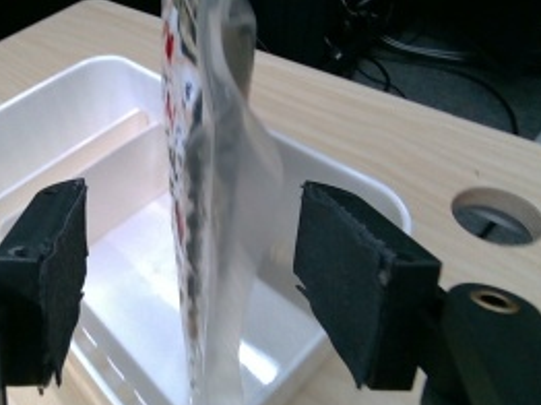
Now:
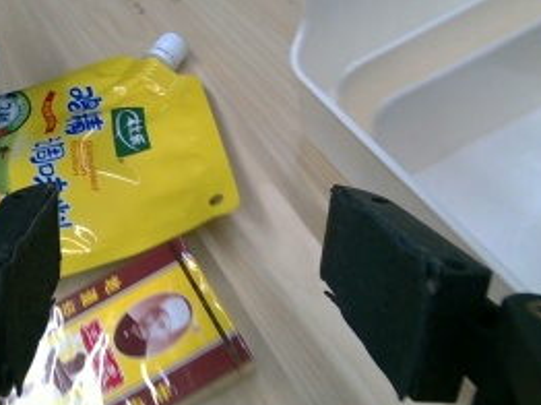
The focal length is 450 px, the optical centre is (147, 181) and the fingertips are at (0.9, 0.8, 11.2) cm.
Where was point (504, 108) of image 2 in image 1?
[114, 212]
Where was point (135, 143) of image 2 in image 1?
out of view
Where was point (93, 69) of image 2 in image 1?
out of view
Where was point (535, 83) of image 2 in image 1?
[131, 193]
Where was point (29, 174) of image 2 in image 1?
out of view
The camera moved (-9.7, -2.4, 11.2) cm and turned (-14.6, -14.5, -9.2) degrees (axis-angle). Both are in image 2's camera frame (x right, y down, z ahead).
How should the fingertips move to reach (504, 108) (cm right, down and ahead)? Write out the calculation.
Same point in image 1: (114, 212)
Lens distortion: small
Corrected for the turn = (114, 212) rotated by (14.6, 14.5, 9.2) degrees = (234, 99)
Shift in x = 234 - 504 = -270 px
Pixels from centre = 234 - 147 = 87 px
Depth = (focal length * move right - pixels from centre * move ahead) / shift = (450 * (-9.7) - 87 * 11.2) / (-270) = (-4365 - 974.4) / (-270) = -5339.4 / (-270) = 19.8 cm
Right of the camera: about 15.9 cm
Down from the camera: about -3.2 cm
From the fingertips = (right, down, depth) - fingertips = (15.9, -3.2, 19.8) - (0.9, 0.8, 11.2) = (15.0, -4.0, 8.6) cm
Is that point where the fingertips would close? no
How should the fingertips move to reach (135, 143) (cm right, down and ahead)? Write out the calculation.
Same point in image 1: out of view, so can't triangulate
Depth by eye: about 23.9 cm
Right of the camera = (x - centre x) * depth / focal length = (135 - 147) * 23.9 / 450 = -0.6 cm
Down from the camera = (y - centre y) * depth / focal length = (143 - 181) * 23.9 / 450 = -2.0 cm
From the fingertips = (right, down, depth) - fingertips = (-0.6, -2.0, 23.9) - (0.9, 0.8, 11.2) = (-1.5, -2.8, 12.7) cm
Is that point where the fingertips would close? no
